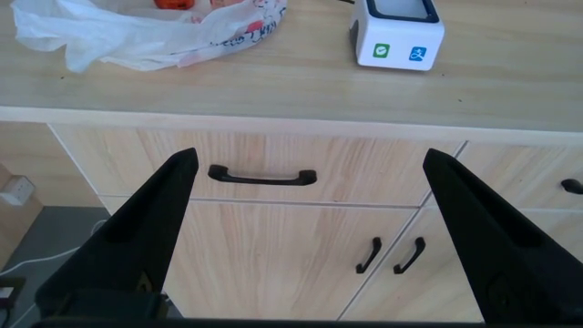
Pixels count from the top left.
In the depth comparison of the spot at [226, 31] and the drawer fronts at [264, 219], the closer one is the spot at [226, 31].
In the depth comparison of the spot at [209, 185] and the spot at [9, 277], the closer one is the spot at [209, 185].
In the depth comparison of the spot at [536, 296] and the spot at [308, 122], the closer one is the spot at [536, 296].
Measured in 3D, the distance from the spot at [209, 185] to the drawer fronts at [264, 219] is 10.7 centimeters.
